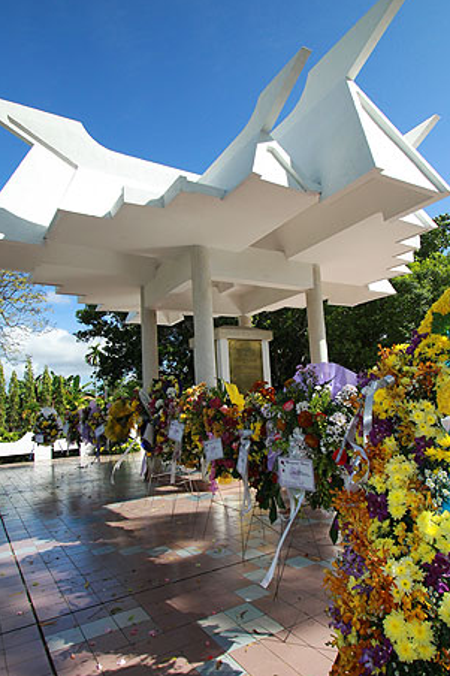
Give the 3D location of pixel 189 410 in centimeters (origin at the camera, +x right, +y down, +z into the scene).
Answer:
(-44, 91, 541)

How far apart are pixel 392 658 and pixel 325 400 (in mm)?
1769

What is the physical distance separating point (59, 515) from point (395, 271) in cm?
992

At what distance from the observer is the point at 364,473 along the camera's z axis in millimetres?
1963

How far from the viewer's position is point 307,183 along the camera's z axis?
678 centimetres

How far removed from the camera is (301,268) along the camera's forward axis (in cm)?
1096

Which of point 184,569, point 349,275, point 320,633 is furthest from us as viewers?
point 349,275

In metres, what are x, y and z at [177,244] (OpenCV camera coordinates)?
(-0.91, -1.78, 8.49)

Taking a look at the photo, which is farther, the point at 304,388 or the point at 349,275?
the point at 349,275

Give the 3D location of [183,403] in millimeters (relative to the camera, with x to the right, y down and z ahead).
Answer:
(-553, 872, 5785)

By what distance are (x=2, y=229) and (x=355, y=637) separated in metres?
7.75

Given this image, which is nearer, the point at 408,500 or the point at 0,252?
the point at 408,500

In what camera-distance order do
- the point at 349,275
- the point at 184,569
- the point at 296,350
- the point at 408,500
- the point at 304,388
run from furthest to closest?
the point at 296,350 > the point at 349,275 > the point at 184,569 > the point at 304,388 > the point at 408,500

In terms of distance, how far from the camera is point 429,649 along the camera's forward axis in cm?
139

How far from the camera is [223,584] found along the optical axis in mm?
3556

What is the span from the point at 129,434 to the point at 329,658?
578cm

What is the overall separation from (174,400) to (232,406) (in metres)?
2.08

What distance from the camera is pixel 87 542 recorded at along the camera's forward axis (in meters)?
5.08

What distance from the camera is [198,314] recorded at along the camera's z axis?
338 inches

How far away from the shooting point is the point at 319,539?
468cm

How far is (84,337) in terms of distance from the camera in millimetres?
21195

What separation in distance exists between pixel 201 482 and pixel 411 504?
7.72 metres

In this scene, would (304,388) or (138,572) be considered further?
(138,572)
